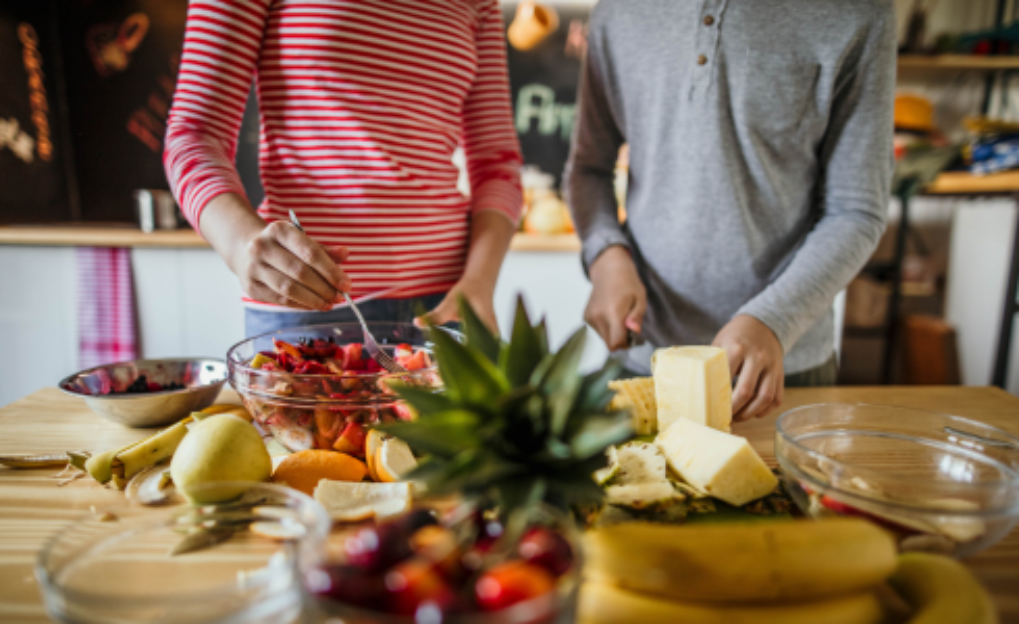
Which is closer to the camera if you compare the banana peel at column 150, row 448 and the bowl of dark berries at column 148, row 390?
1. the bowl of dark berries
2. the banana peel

2

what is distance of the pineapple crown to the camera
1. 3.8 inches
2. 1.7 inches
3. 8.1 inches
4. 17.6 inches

4

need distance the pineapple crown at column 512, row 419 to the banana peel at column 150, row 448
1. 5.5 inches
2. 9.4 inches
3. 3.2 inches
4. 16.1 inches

4

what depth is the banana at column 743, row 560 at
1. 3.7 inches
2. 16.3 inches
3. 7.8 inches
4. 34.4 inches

2

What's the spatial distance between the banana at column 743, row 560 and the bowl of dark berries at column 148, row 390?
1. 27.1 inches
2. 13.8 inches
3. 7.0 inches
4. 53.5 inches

1

